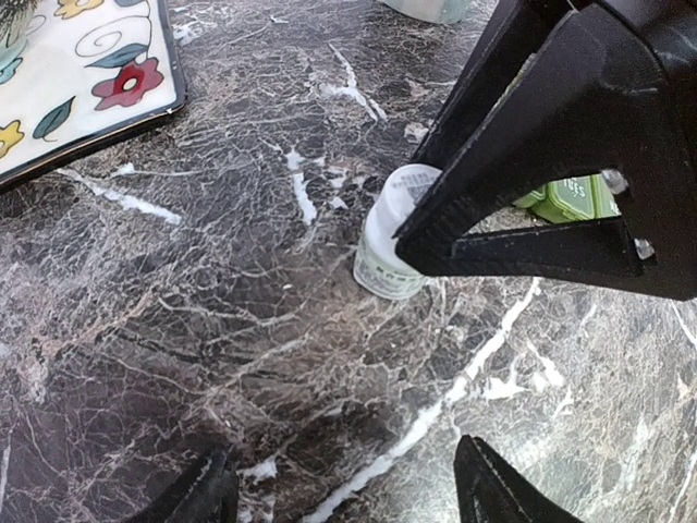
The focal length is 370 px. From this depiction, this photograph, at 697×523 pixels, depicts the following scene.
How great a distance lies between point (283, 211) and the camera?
0.153 m

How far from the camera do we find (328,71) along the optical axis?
0.192 meters

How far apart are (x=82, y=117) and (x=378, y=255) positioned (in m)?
0.155

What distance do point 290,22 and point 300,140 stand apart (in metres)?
0.108

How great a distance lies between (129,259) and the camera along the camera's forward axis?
134 millimetres

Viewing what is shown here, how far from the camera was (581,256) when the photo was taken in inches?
3.00

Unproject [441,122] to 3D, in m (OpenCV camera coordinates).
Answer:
(0.029, -0.040, 0.099)

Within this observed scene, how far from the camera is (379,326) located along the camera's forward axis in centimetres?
14.0

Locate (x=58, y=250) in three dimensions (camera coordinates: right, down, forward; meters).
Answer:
(-0.121, -0.006, 0.129)

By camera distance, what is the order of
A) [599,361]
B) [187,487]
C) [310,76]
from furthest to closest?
[310,76] > [599,361] > [187,487]

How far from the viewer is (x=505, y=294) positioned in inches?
6.07

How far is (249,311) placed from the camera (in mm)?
135

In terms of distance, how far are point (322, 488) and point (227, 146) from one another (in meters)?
0.147

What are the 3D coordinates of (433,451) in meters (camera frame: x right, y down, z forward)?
(0.035, 0.070, 0.124)

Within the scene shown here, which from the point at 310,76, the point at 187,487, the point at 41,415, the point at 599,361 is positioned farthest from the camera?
the point at 310,76

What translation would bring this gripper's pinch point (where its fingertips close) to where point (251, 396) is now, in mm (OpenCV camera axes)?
(-33, -8, 30)

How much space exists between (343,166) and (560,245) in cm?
10.8

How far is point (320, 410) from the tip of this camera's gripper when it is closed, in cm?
3.3

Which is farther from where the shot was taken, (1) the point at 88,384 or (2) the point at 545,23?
(1) the point at 88,384

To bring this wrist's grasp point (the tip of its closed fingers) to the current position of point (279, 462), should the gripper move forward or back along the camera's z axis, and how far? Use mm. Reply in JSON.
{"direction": "forward", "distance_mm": 23}

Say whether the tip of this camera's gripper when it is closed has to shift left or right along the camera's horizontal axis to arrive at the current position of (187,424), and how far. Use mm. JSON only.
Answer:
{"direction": "left", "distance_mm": 55}

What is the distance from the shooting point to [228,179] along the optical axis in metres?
0.155

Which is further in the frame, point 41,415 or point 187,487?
point 41,415

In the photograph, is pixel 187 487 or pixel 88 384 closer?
pixel 187 487

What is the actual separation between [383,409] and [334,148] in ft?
0.379

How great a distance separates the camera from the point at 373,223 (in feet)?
0.379

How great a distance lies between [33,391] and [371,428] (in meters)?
0.133
